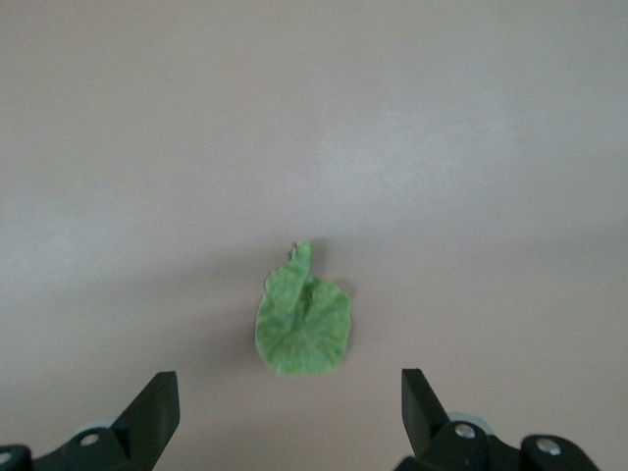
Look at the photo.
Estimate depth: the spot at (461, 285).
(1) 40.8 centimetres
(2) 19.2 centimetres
1
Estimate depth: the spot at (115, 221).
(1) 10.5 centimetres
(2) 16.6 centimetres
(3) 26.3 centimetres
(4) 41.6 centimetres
4
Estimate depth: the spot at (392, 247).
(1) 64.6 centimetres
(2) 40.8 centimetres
2
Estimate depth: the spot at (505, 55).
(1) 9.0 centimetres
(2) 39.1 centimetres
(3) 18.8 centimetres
2
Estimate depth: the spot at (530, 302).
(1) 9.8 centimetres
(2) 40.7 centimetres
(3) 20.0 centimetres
2
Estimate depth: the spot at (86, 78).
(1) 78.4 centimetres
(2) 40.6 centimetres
2
